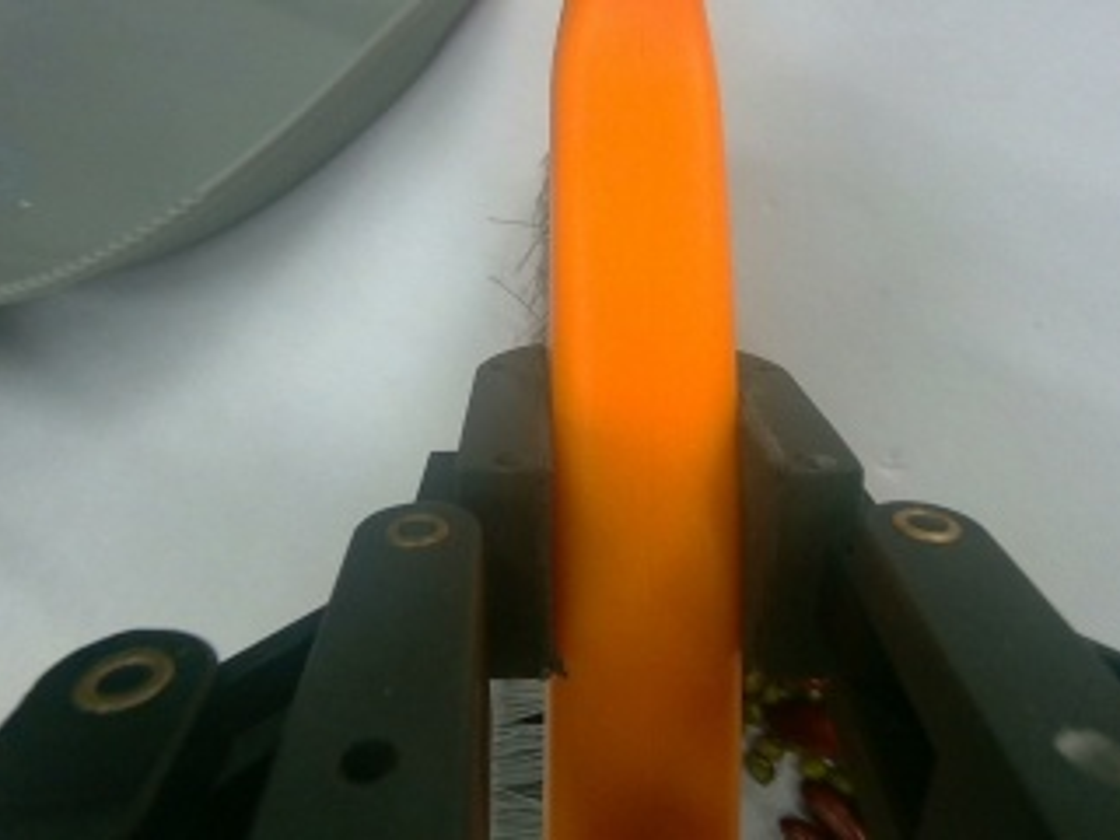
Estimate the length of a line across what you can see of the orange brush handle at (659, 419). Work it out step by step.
Actual size ≈ 1.7 cm
Opposite edges: (553, 419), (731, 420)
Size in the image = √((731 - 553)² + (420 - 419)²) = 178 px
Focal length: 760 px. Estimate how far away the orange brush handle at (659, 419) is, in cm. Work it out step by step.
Distance from the camera = focal length · actual size / size in the image = 760 · 1.7 / 178 = 7.3 cm
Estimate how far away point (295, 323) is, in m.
0.17
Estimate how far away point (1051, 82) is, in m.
0.15
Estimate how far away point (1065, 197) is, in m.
0.14
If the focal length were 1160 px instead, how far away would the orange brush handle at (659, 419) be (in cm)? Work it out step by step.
Distance from the camera = focal length · actual size / size in the image = 1160 · 1.7 / 178 = 11.1 cm
